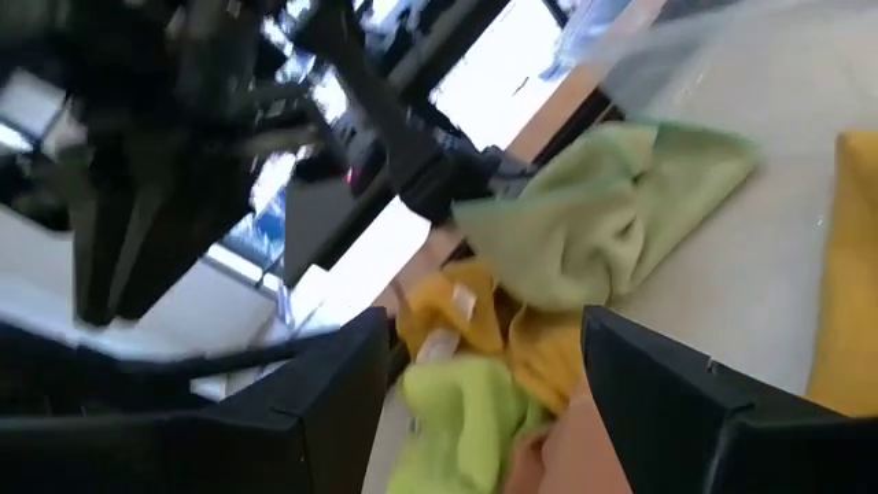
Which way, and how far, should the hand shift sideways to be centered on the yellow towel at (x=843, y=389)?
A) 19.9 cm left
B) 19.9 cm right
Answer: B
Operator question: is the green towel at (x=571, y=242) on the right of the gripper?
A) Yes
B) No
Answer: A
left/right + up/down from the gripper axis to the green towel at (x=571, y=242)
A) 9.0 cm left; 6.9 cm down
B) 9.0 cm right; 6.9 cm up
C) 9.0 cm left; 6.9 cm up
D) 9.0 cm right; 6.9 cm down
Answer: D
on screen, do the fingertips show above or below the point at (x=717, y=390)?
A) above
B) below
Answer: A
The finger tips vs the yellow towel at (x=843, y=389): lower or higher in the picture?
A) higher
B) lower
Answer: A
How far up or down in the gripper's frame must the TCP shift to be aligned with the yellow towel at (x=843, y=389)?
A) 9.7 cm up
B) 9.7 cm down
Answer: B
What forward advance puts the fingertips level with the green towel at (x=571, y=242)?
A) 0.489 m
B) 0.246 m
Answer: B
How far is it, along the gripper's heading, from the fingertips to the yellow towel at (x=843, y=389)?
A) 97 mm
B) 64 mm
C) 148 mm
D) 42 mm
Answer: A
